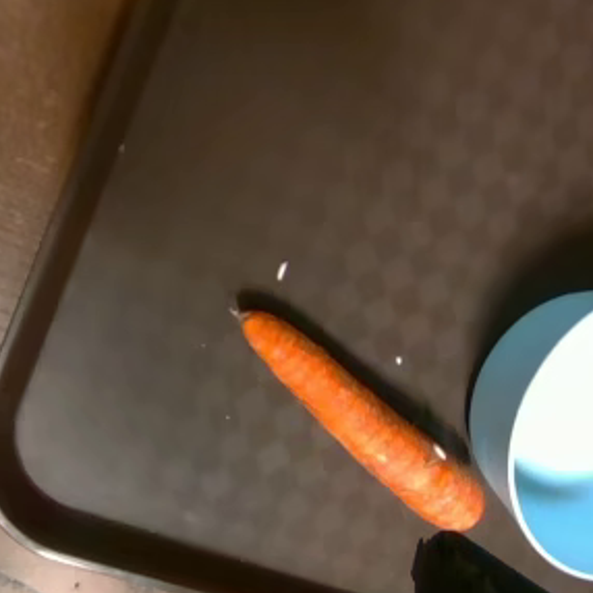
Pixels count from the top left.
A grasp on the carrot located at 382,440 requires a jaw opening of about 2 cm.
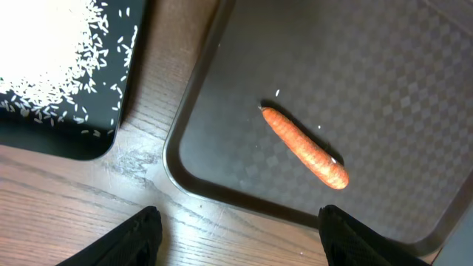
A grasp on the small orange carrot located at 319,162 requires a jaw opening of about 2 cm.
